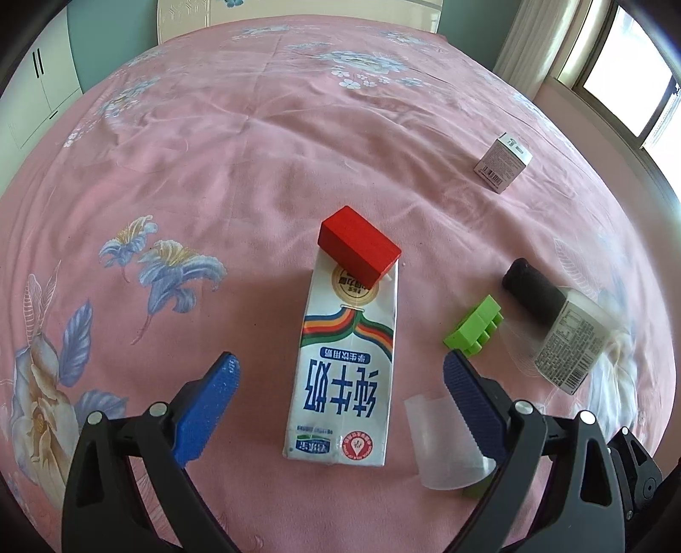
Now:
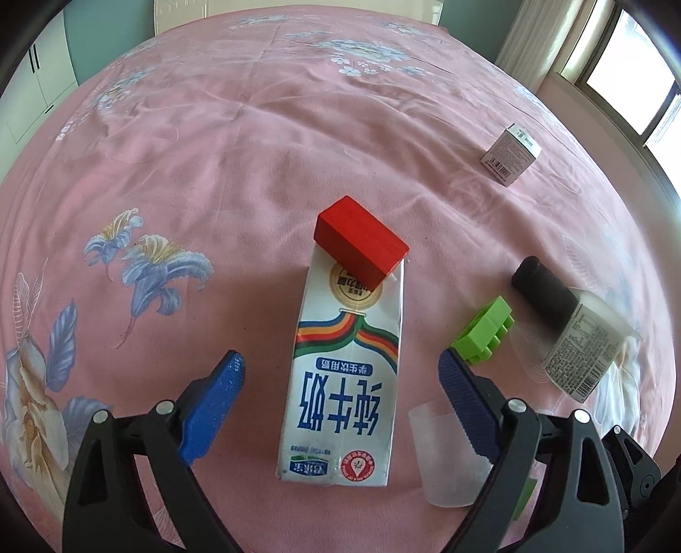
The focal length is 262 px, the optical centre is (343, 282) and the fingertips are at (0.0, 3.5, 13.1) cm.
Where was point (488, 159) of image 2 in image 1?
[481, 168]
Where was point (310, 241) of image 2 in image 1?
[313, 246]
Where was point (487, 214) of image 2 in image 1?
[479, 220]
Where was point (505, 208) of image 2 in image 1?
[497, 214]
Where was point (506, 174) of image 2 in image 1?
[498, 182]
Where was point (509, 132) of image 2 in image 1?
[500, 142]
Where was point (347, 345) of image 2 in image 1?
[347, 336]
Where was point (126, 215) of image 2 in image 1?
[141, 221]
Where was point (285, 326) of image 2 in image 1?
[291, 322]
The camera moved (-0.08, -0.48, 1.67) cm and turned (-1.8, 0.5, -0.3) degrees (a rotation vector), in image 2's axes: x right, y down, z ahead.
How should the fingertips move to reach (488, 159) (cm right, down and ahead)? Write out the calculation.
In image 1: (481, 168)
Lens distortion: too large to triangulate
Estimated depth ≈ 22.9 cm
Right of the camera ≈ 15.7 cm
Down from the camera ≈ -13.4 cm
Offset = (right, down, depth) - fingertips = (15.7, -13.4, 22.9) - (0.0, 3.5, 13.1) = (15.7, -16.9, 9.8) cm
Between the fingers? no
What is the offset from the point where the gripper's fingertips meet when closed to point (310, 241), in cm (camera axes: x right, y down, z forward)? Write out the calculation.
In image 1: (313, 246)
Lens distortion: small
Corrected for the turn = (313, 246) rotated by (1.8, -0.5, 0.3) degrees = (311, 237)
Shift in y = 237 - 241 = -4 px, too small to triangulate
Estimated depth ≈ 16.9 cm
Right of the camera = (x - centre x) × depth / focal length = (310 - 343) × 16.9 / 262 = -2.1 cm
Down from the camera = (y - centre y) × depth / focal length = (241 - 282) × 16.9 / 262 = -2.6 cm
Offset = (right, down, depth) - fingertips = (-2.1, -2.6, 16.9) - (0.0, 3.5, 13.1) = (-2.1, -6.1, 3.8) cm
Between the fingers? no
